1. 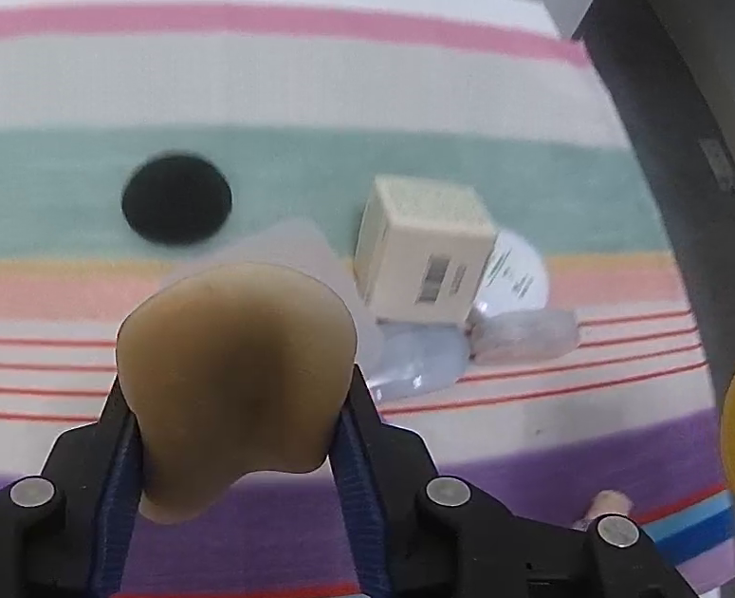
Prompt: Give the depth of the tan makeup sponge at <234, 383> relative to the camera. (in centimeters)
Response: 9.9 cm

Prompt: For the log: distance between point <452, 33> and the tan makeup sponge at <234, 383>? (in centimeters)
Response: 37.6 cm

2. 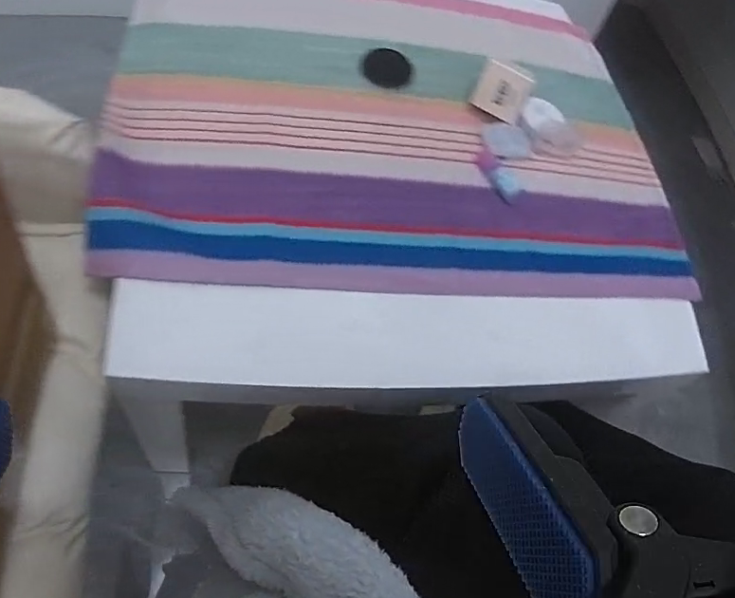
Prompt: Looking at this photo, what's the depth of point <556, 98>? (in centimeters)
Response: 63.0 cm

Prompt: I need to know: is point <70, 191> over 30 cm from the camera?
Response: yes

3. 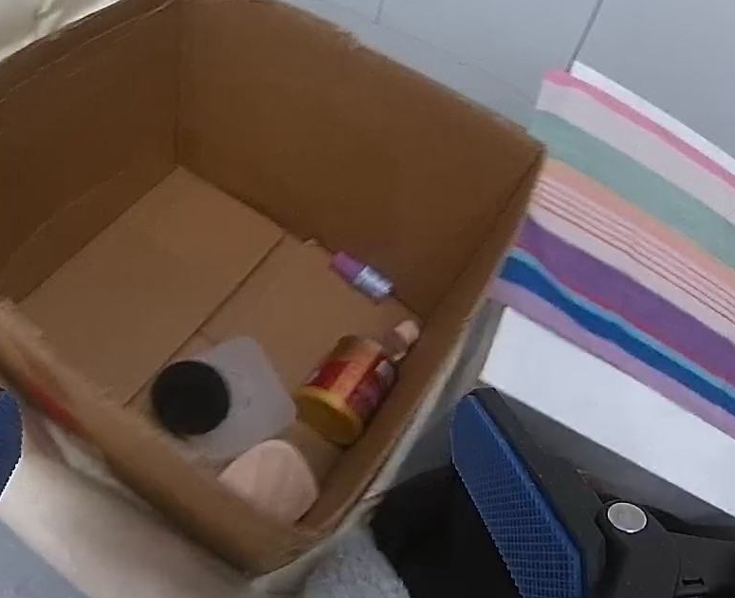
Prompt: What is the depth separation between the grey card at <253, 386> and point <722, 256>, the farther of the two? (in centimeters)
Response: 20.7 cm

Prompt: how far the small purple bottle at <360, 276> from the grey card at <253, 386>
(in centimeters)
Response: 14.7 cm

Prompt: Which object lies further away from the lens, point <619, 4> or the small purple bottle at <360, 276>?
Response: point <619, 4>

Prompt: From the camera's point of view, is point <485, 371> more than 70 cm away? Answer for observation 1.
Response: no

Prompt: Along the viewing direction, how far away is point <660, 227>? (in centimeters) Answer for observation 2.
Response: 58.1 cm

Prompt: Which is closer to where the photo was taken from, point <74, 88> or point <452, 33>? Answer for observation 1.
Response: point <74, 88>

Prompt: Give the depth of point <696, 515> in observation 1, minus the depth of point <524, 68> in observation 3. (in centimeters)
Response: -95.6 cm

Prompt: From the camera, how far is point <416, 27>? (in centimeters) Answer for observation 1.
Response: 39.2 cm

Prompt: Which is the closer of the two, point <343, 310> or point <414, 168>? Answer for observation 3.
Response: point <414, 168>

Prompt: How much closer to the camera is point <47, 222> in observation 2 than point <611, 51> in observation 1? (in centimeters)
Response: 81.2 cm

